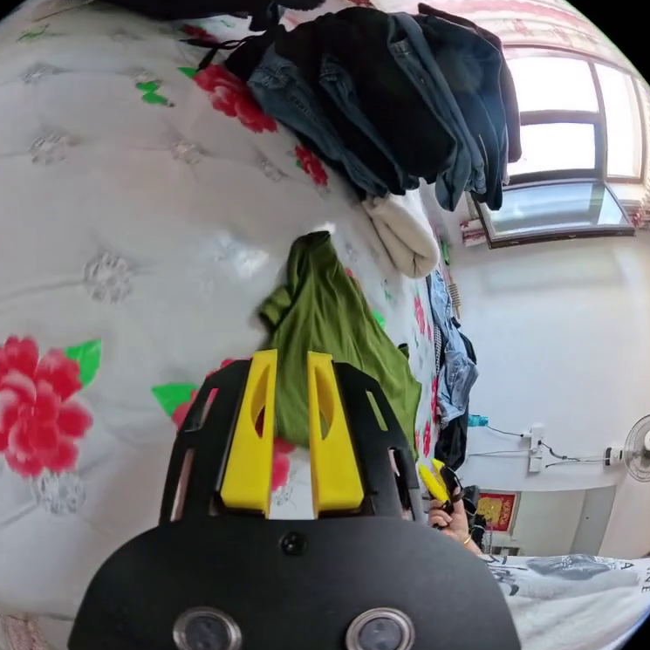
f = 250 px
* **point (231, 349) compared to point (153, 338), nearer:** Point (153, 338)
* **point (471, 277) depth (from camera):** 227.7 centimeters
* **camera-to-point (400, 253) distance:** 67.7 centimeters
